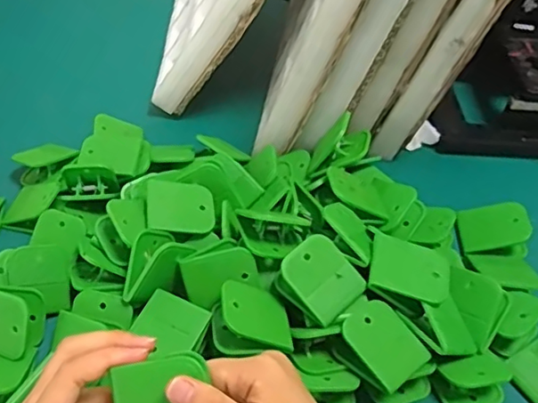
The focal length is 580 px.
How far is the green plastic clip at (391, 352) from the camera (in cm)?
40.5
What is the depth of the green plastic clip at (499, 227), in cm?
50.3
